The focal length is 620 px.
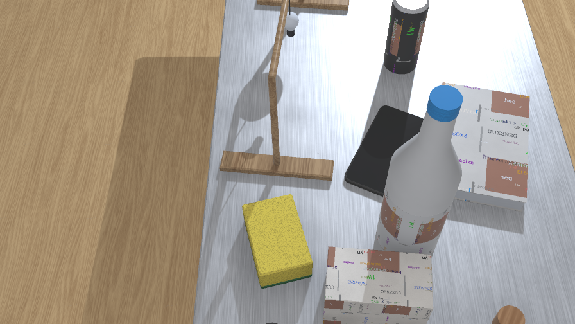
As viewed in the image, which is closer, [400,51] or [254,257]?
[254,257]

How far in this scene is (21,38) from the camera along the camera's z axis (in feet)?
6.77

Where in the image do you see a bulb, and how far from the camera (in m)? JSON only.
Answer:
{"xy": [291, 24], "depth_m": 0.881}

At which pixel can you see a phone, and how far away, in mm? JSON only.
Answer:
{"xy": [381, 148], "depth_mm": 896}

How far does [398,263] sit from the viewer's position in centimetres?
71.6

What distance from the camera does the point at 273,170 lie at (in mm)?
874

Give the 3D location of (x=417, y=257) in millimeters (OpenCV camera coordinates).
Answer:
(151, 111, 720)

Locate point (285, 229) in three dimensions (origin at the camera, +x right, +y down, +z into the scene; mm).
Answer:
(-2, 86, 786)

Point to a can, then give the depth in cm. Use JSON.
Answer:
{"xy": [405, 35], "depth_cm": 91.4}

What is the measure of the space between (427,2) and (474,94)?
15.7 cm

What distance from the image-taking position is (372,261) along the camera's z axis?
0.72 meters

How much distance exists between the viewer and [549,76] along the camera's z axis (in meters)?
1.92

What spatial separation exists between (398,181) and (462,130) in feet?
0.94

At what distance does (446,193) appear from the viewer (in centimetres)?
64.0

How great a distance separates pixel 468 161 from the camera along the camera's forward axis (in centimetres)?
86.0

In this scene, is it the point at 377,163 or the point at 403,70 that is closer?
the point at 377,163

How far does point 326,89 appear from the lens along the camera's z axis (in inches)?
38.35

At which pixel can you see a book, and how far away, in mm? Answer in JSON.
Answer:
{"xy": [492, 147], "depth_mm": 873}

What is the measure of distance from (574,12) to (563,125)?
50.3 centimetres

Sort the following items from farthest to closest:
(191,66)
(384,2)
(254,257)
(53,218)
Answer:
(191,66) > (53,218) > (384,2) > (254,257)

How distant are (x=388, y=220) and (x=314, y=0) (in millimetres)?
506
